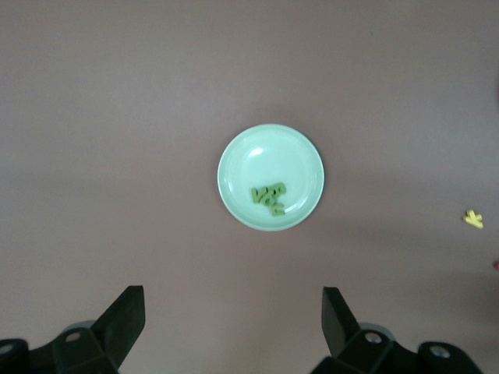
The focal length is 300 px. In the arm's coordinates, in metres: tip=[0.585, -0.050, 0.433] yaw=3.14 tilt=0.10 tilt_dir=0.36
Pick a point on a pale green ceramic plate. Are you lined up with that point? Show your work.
Pale green ceramic plate: pixel (267, 155)
Spot straight below the gripper: (268, 195)
Error right in the image ≈ 0.001 m
Error up in the image ≈ 0.076 m
Image right, in the arm's axes = (cos(yaw), sin(yaw)) = (cos(3.14), sin(3.14)) = (-1.000, 0.002)
Image up, in the arm's axes = (-sin(yaw), cos(yaw)) = (-0.002, -1.000)
Move = error right · image right + error up · image up = 0.001 · (-1.000, 0.002) + 0.076 · (-0.002, -1.000) = (-0.001, -0.076) m
Target = tip + move = (0.585, -0.050) + (-0.001, -0.076) = (0.584, -0.126) m
Distance to move = √((-0.001)² + (-0.076)²) = 0.076 m
Lined up (within 0.02 m)? 0.076 ≥ 0.02, so no
